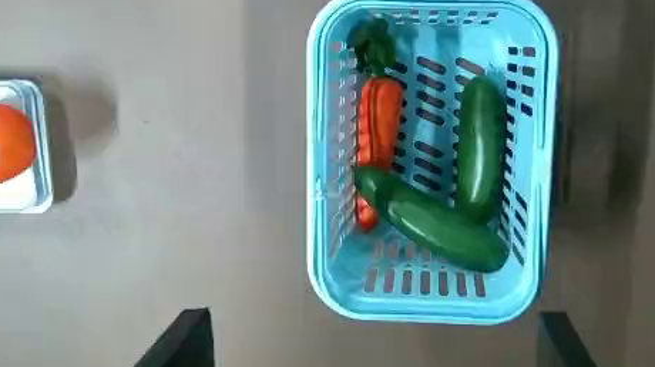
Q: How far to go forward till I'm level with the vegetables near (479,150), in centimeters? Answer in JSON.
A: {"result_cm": 39.8}
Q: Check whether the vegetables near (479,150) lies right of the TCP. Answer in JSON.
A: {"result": true}
